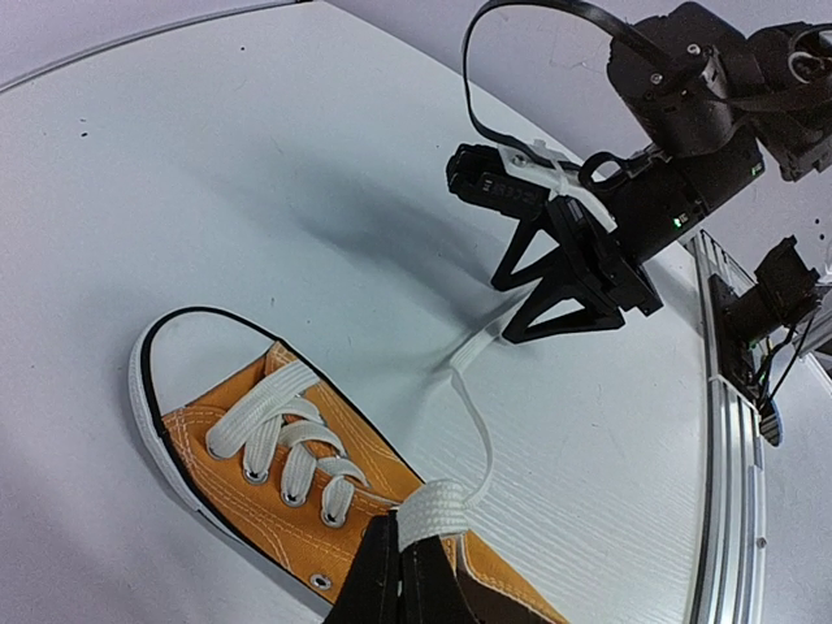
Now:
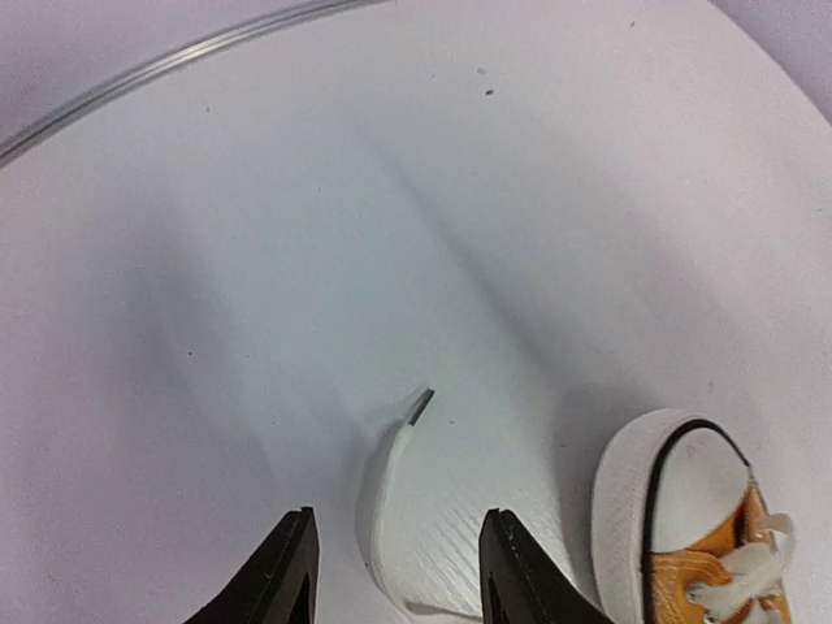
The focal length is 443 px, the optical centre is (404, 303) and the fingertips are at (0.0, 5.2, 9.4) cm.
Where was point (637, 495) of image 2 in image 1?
[137, 377]
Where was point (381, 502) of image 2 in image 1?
out of view
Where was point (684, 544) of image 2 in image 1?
[183, 402]
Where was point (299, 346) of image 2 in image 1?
out of view
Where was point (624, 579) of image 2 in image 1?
[157, 449]
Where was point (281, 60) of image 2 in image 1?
out of view
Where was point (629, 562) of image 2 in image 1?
[150, 431]
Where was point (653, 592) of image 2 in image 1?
[179, 455]
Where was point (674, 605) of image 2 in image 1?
[201, 463]
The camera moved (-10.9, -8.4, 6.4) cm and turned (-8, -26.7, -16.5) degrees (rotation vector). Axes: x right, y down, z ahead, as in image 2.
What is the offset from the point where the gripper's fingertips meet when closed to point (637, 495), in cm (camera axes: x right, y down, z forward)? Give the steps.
Match in image 1: (137, 377)
Lens distortion: too large to triangulate
Depth ≈ 13.0 cm
Right of the camera ≈ 8.1 cm
Down from the camera ≈ 6.7 cm
Offset = (right, down, depth) - fingertips = (8.1, 6.7, 13.0) - (0.0, 5.2, 9.4) = (8.1, 1.5, 3.6) cm
Is that point where the fingertips would close? no
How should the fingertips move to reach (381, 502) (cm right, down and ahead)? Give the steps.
Match in image 1: out of view, so can't triangulate
Depth ≈ 15.3 cm
Right of the camera ≈ -0.9 cm
Down from the camera ≈ 7.4 cm
Offset = (right, down, depth) - fingertips = (-0.9, 7.4, 15.3) - (0.0, 5.2, 9.4) = (-0.9, 2.2, 5.9) cm
Is that point where the fingertips would close? no
